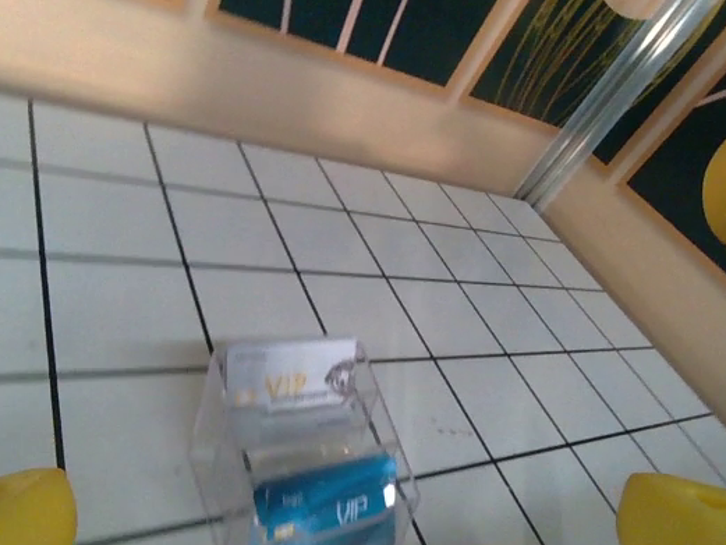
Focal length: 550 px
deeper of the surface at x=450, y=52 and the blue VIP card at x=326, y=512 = The surface at x=450, y=52.
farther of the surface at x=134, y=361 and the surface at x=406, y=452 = The surface at x=406, y=452.
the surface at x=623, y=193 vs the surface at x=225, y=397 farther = The surface at x=623, y=193.
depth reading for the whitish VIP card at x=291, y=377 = 0.31 metres.
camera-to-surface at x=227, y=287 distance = 0.42 metres.
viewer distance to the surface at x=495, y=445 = 0.44 metres.
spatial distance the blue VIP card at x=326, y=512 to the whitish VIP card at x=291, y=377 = 0.07 metres.
